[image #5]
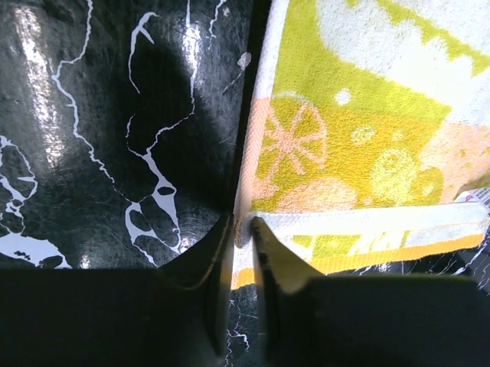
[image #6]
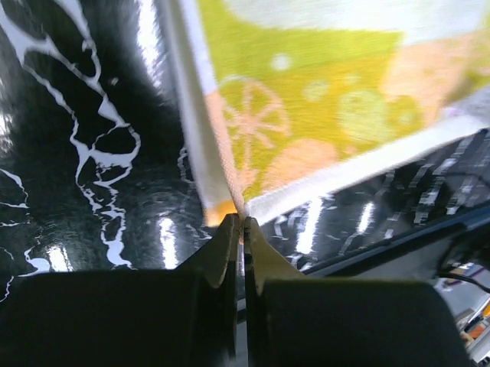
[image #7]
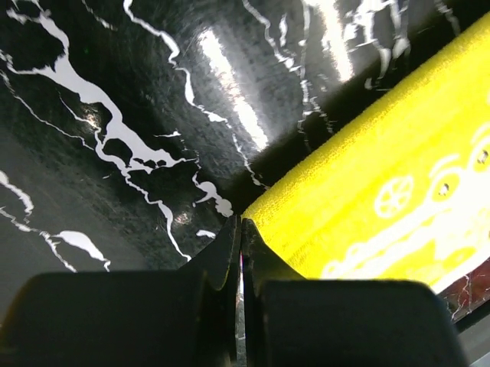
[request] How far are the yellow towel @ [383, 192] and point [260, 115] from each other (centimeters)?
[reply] 9.3 cm
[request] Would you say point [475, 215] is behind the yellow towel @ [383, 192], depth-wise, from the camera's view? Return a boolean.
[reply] true
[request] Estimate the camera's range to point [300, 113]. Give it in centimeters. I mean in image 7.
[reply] 15.6 cm
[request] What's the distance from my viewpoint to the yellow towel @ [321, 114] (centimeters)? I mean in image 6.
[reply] 16.8 cm
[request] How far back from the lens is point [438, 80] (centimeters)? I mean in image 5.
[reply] 15.0 cm
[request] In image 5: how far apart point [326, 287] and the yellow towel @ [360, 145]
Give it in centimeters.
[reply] 13.8 cm
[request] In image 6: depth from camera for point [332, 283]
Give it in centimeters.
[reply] 3.4 cm
